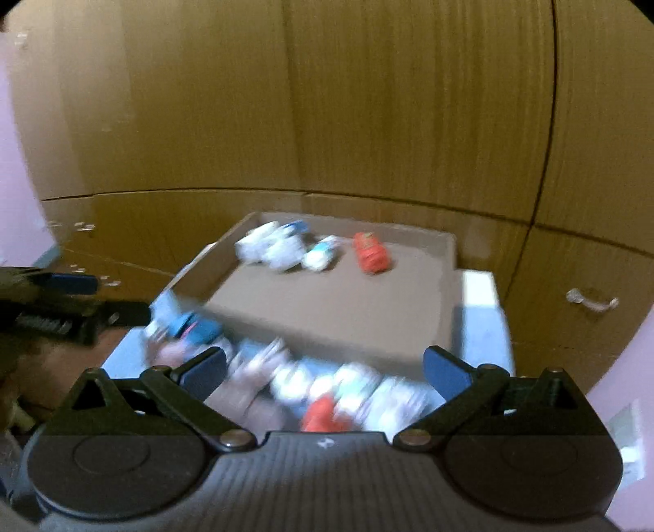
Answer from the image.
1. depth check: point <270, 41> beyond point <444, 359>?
Yep.
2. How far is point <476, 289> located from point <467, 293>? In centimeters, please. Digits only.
1.8
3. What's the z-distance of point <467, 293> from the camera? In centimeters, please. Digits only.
35.5
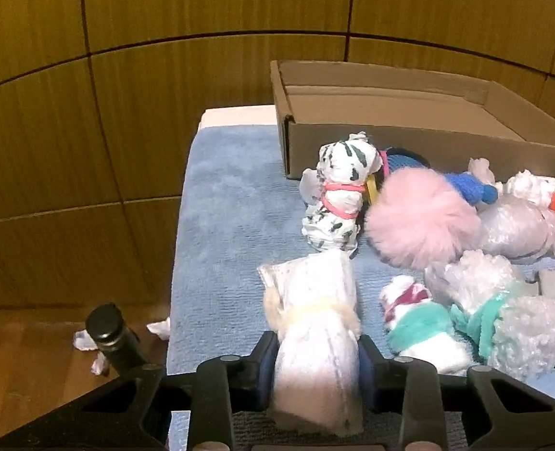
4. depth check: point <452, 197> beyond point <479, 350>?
Yep.
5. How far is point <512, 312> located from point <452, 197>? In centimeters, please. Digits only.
7.3
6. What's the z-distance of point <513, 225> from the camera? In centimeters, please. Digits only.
17.3
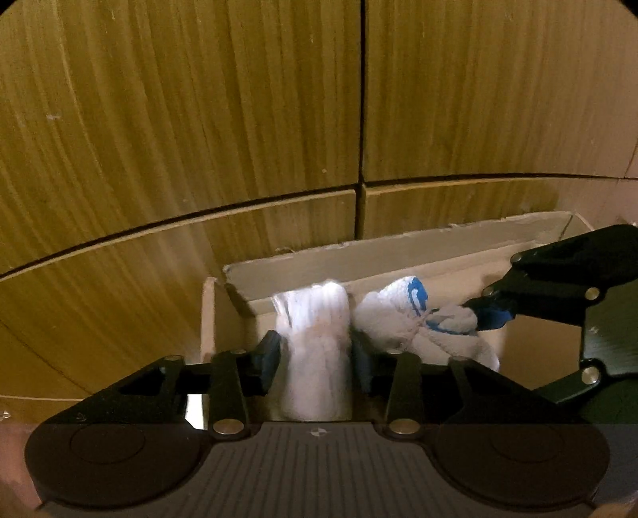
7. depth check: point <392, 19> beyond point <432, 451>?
Yep.
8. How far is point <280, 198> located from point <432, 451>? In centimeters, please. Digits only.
13.5
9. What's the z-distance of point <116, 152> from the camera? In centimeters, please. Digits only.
10.3
